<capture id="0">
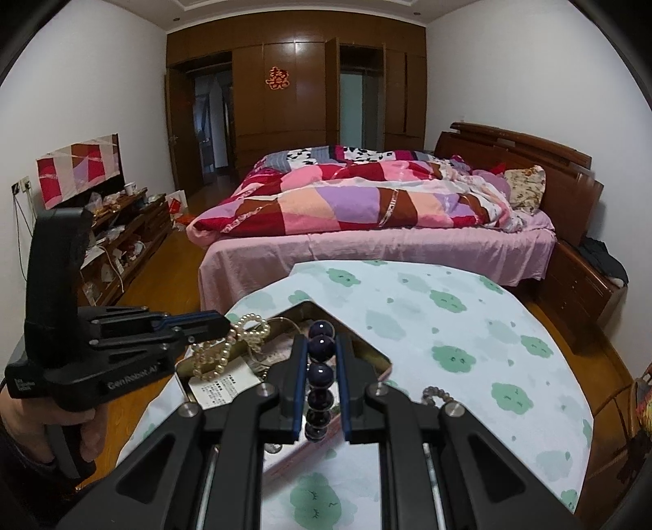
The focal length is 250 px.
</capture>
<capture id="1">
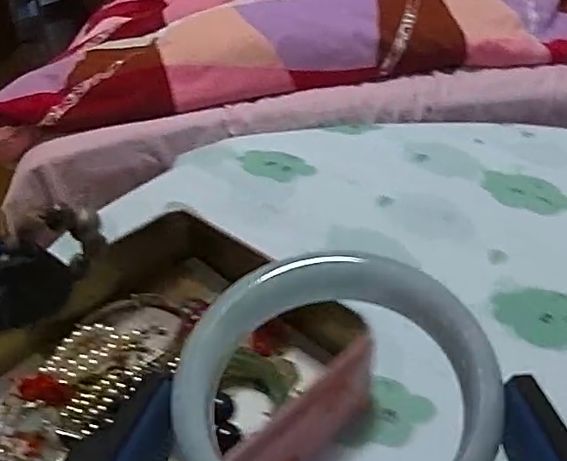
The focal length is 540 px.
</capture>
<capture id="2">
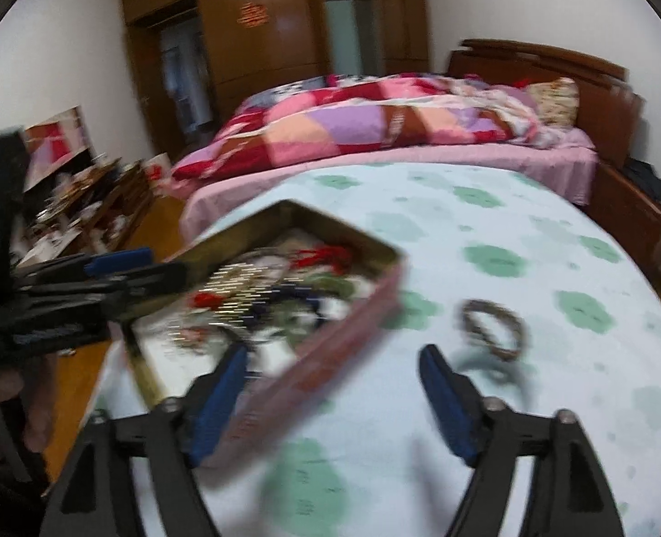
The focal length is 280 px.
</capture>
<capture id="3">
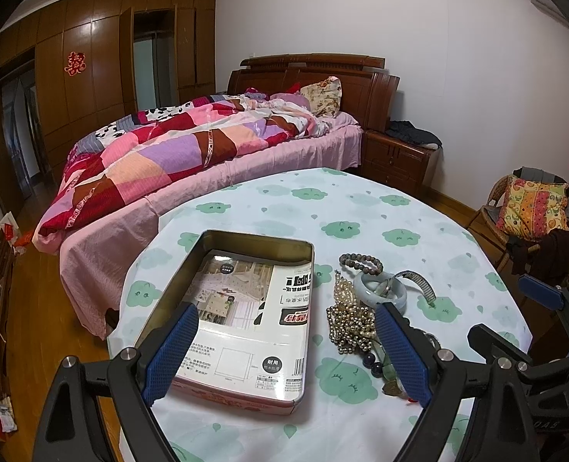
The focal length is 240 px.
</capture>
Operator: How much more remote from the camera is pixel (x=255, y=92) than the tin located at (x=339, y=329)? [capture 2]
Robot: 249.3 centimeters
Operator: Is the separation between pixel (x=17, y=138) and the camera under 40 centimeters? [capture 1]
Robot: no
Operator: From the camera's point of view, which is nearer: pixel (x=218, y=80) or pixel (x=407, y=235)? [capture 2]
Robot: pixel (x=407, y=235)
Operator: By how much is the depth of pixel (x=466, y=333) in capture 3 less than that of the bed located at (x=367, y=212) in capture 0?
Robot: 73.9 centimeters
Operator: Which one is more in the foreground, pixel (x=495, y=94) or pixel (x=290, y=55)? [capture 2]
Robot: pixel (x=495, y=94)
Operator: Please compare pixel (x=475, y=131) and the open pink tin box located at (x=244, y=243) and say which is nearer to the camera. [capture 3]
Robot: the open pink tin box located at (x=244, y=243)
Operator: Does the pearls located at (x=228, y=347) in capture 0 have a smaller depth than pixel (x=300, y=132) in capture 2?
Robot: yes
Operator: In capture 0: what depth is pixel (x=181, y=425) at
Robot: 5.7 centimeters
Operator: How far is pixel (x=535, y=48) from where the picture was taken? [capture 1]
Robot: 97.4 centimeters
